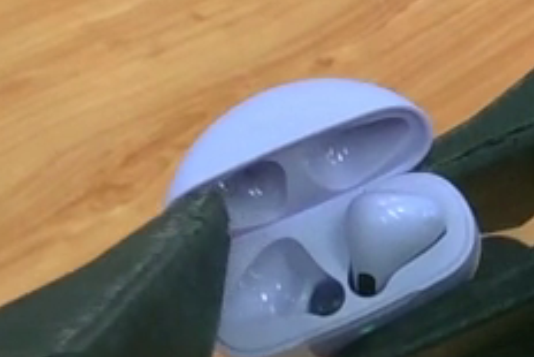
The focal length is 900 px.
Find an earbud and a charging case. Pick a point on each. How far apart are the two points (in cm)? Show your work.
Earbud: pixel (394, 226), depth ≈ 14.6 cm
Charging case: pixel (302, 146), depth ≈ 14.6 cm
Difference in the image plane ≈ 2.0 cm
Depth difference = 14.6 − 14.6 = 0.0 cm
Straight-line distance = √(difference in the image plane² + depth difference²) = √(2.0² + 0.0²) = 2.0 cm
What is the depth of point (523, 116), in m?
0.168
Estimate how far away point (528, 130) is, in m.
0.167
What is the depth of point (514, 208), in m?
0.182
